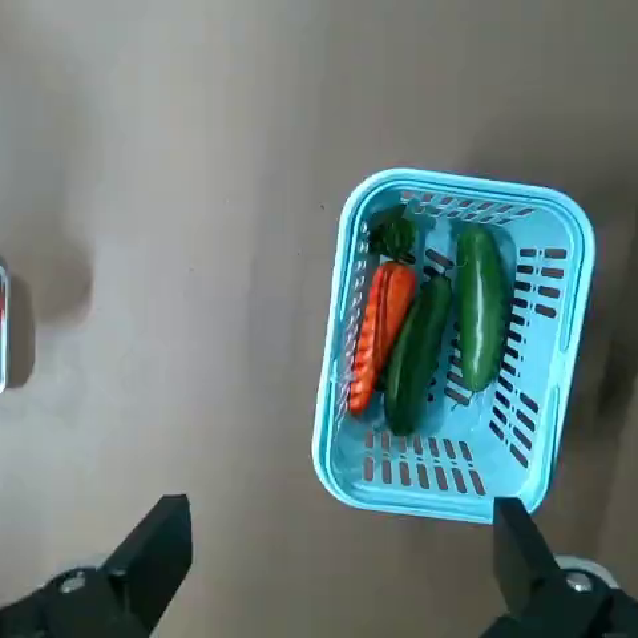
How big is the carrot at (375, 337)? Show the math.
Actual span: about 16.7 cm
Opposite edges: (351, 412), (400, 264)
Span in the image = sqrt((400 - 351)^2 + (412 - 264)^2) = 156 px
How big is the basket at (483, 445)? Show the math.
Actual span: about 27.3 cm
Opposite edges: (427, 516), (476, 178)
Span in the image = sqrt((476 - 427)^2 + (516 - 178)^2) = 342 px
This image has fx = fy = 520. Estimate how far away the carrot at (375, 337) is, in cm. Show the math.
Distance = focal length * actual span / span in the image = 520 * 16.7 / 156 = 55.7 cm
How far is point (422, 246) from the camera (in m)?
0.543
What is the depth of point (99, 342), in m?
0.557
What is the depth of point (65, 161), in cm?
52.9
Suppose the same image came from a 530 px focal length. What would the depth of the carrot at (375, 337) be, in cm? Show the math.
Distance = focal length * actual span / span in the image = 530 * 16.7 / 156 = 56.7 cm
